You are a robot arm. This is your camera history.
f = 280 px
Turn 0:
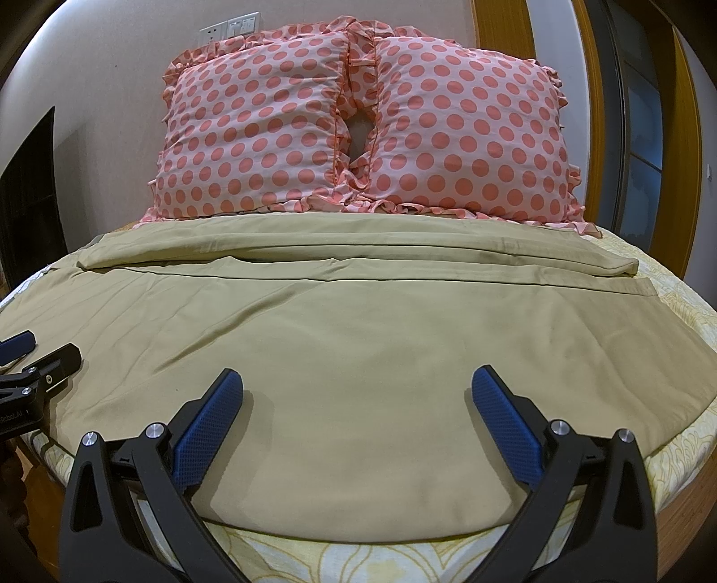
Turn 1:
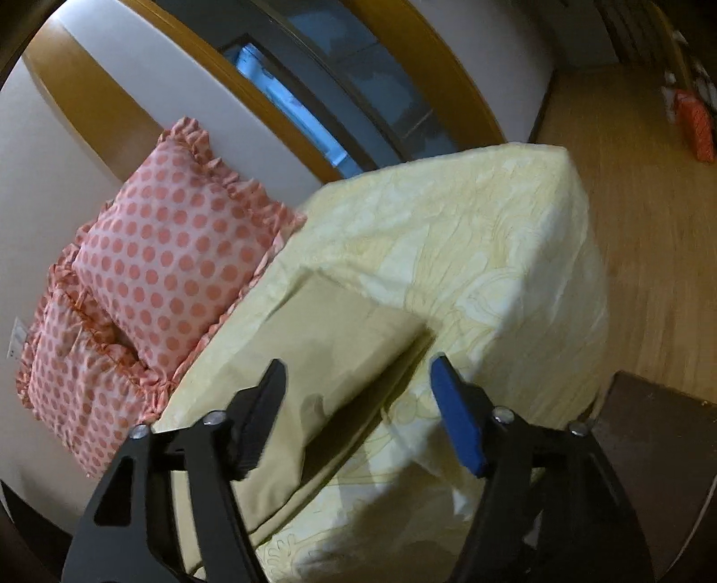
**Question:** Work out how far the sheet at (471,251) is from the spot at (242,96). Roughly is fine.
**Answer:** ~0.71 m

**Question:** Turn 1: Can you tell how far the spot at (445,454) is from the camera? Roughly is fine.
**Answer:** ~0.10 m

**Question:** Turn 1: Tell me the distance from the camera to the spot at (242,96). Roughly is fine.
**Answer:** ~0.53 m

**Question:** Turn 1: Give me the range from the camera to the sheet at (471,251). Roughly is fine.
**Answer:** ~0.15 m

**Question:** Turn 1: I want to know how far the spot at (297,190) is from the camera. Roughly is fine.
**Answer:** ~0.67 m

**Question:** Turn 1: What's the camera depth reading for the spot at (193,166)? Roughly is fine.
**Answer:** ~0.43 m

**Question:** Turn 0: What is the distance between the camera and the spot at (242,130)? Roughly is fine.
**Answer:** ~0.41 m

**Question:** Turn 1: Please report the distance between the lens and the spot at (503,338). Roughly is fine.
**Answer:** ~0.12 m

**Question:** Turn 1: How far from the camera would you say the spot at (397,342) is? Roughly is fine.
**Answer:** ~0.13 m

